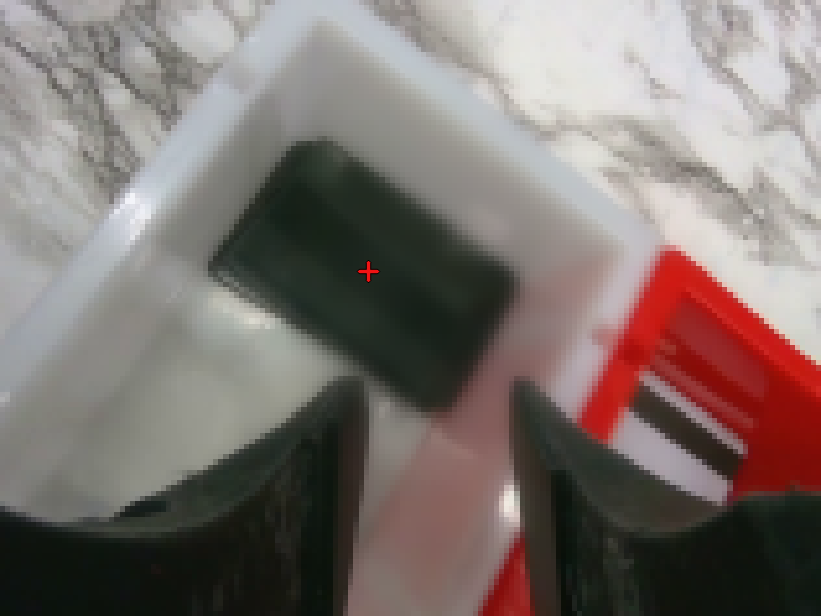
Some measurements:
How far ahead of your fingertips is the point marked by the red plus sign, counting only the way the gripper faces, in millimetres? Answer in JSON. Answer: {"estimate_mm": 63}
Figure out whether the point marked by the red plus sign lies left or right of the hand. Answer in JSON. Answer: {"estimate": "left"}
